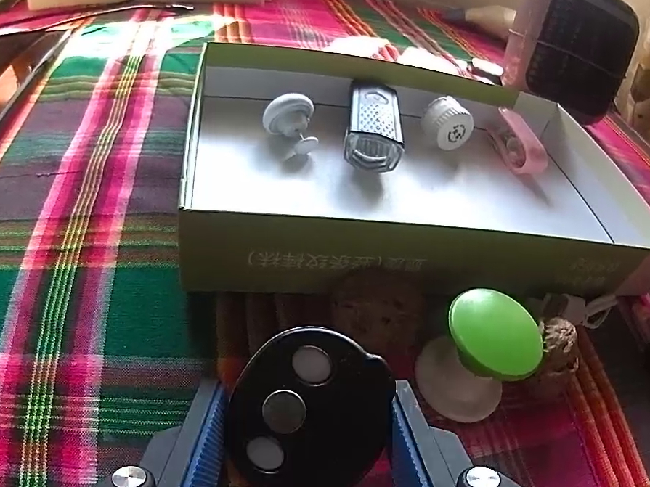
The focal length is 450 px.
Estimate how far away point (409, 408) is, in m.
0.103
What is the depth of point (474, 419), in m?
0.135
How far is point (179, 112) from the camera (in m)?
0.223
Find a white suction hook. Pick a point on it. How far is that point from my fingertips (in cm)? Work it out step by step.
Where the fingertips would meet: pixel (304, 396), depth: about 13.1 cm
White suction hook: pixel (287, 115), depth: about 20.3 cm
Forward = object depth - fingertip depth = 20.3 - 13.1 = 7.2 cm
Right of the fingertips: about -0.8 cm
Down from the fingertips: about -11.3 cm
Total distance = sqrt(forward^2 + right^2 + down^2) = sqrt(7.2^2 + (-0.8)^2 + (-11.3)^2) = 13.4 cm
